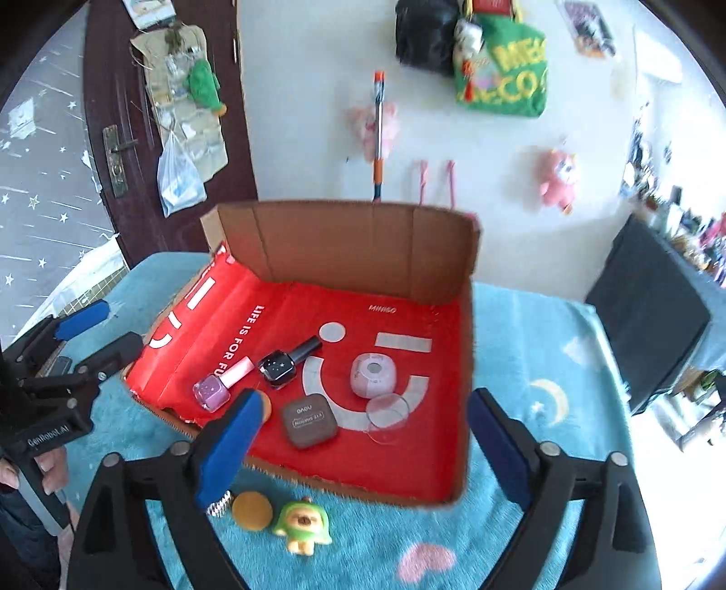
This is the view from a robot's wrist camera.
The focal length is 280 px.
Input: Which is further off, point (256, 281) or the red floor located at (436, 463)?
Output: Point (256, 281)
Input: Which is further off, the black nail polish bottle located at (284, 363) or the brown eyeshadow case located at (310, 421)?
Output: The black nail polish bottle
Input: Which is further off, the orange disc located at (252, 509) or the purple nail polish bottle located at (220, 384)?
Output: The purple nail polish bottle
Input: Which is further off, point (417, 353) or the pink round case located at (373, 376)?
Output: Point (417, 353)
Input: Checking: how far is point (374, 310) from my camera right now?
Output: 0.365 metres
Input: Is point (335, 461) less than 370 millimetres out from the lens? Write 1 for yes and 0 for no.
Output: 1
